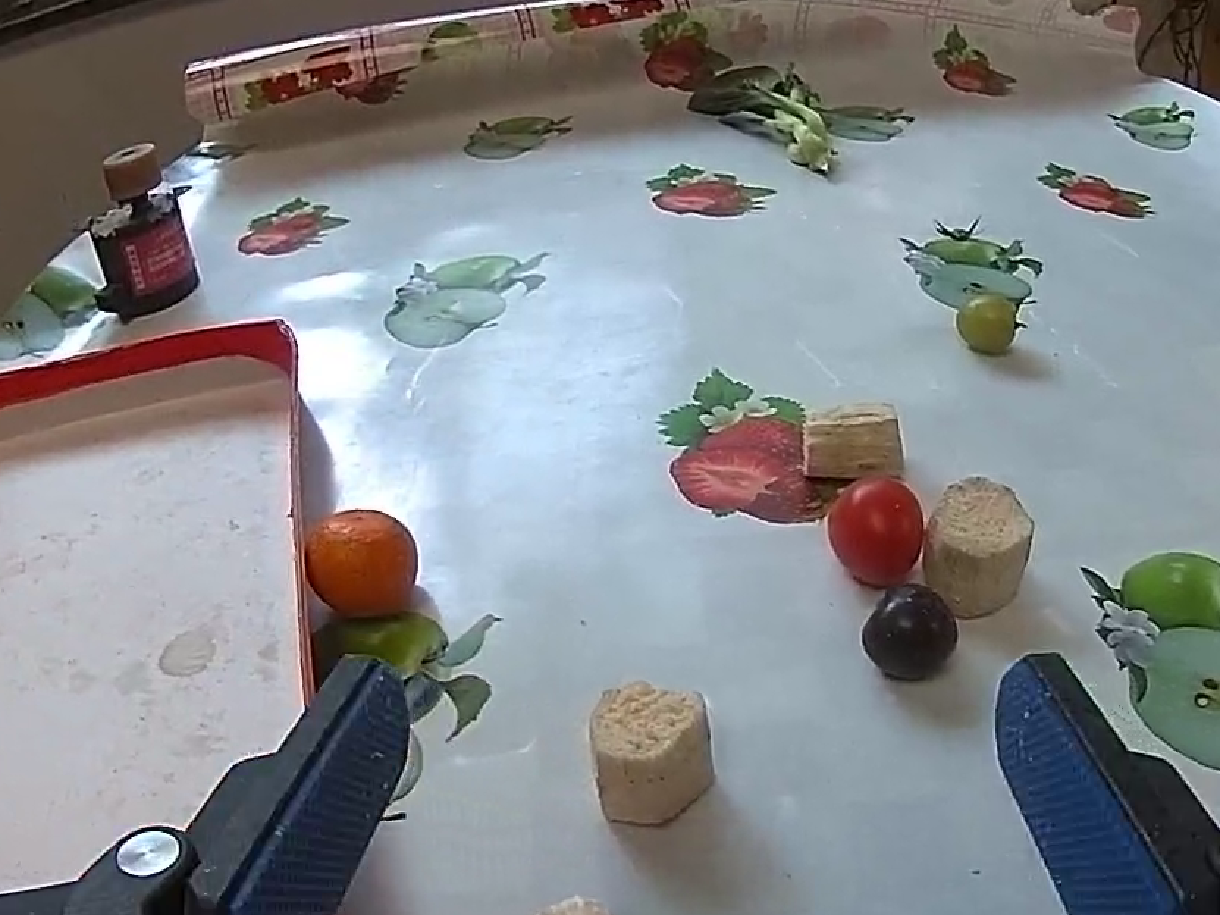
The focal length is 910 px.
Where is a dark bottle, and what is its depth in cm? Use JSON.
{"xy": [144, 238], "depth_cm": 43.1}
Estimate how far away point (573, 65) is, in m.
0.714
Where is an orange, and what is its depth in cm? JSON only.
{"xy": [357, 557], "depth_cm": 26.1}
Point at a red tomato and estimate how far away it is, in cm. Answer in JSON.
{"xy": [878, 516], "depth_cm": 27.6}
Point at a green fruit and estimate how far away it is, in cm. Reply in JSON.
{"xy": [1181, 589], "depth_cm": 27.7}
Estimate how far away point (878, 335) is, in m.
0.408
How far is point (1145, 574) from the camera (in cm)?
28.3
